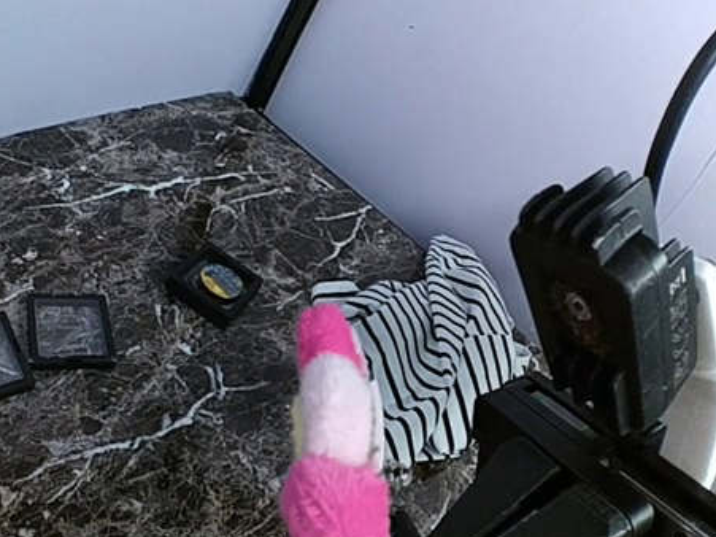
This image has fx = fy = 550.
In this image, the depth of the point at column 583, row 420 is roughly 150 millimeters.
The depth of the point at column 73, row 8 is 471 millimeters.
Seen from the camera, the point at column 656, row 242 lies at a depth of 98 millimeters.
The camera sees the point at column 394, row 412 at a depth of 480 millimeters.
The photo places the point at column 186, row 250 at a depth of 526 millimeters.
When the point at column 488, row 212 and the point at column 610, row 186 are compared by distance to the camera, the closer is the point at column 610, row 186.
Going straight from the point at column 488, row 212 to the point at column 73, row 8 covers 585 millimeters.
